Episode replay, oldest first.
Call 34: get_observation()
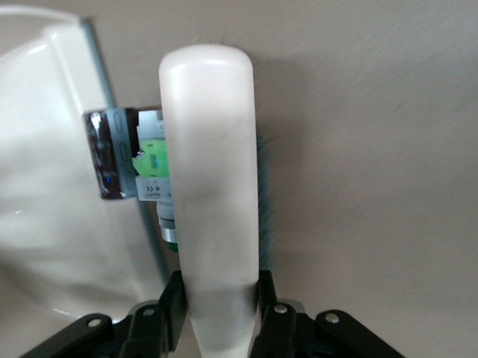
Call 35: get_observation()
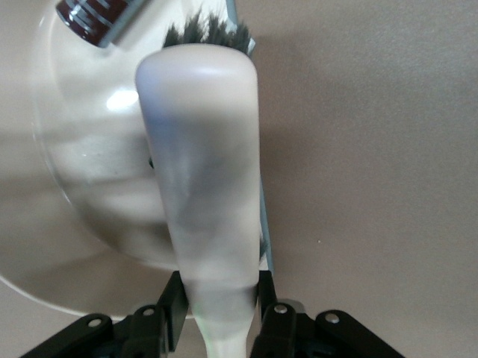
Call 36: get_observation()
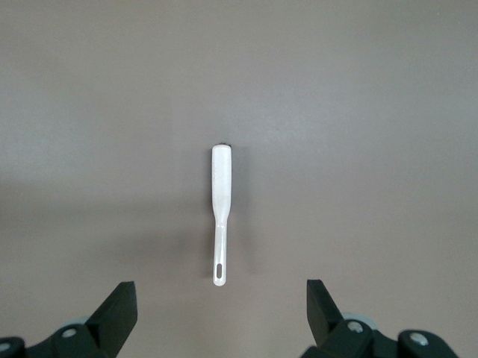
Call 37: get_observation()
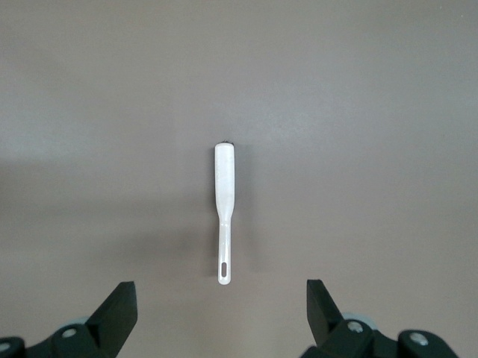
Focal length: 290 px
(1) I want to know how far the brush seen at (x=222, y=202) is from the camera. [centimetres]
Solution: 58.7 cm
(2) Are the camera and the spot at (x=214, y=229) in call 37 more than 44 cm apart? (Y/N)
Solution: Y
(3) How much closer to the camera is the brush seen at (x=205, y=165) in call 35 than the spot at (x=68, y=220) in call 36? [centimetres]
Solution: 51.9 cm
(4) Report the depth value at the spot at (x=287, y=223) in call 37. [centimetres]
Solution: 63.8 cm
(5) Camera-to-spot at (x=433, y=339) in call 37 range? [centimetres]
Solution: 9.7 cm
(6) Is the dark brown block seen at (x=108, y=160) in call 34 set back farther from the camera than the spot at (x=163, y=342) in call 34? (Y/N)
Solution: Y
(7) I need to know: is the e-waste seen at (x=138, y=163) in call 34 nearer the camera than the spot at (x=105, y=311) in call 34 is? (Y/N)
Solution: Y
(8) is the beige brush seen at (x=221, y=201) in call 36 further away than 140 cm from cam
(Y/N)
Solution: N
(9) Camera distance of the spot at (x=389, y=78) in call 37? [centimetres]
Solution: 61.3 cm
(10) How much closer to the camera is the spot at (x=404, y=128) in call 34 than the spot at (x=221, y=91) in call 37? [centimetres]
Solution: 45.7 cm
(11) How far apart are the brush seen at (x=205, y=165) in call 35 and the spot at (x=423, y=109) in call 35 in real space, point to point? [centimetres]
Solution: 12.4 cm
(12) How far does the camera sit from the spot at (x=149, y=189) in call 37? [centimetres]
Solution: 62.7 cm
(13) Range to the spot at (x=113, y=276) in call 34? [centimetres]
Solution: 21.6 cm
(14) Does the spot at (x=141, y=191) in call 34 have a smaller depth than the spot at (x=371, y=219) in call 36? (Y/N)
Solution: Y
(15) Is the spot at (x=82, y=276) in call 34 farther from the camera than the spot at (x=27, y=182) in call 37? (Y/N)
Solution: N
